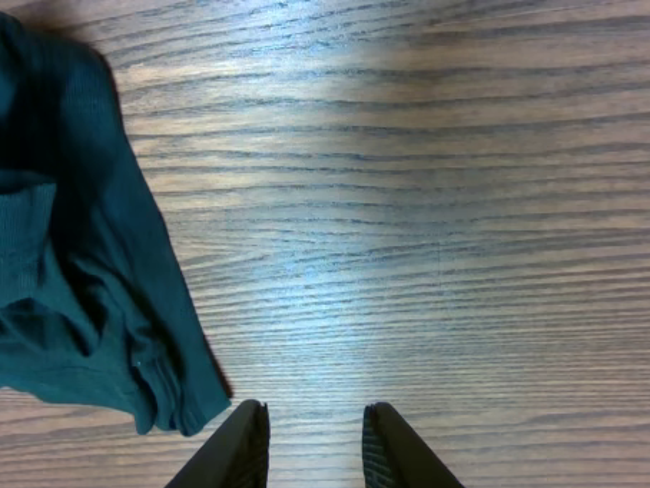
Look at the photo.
Gripper aimed at the black garment at column 23, row 291, within 5cm? -> no
How far must the end effector move forward until its tips are level with the black garment at column 23, row 291? -> about 7.0cm
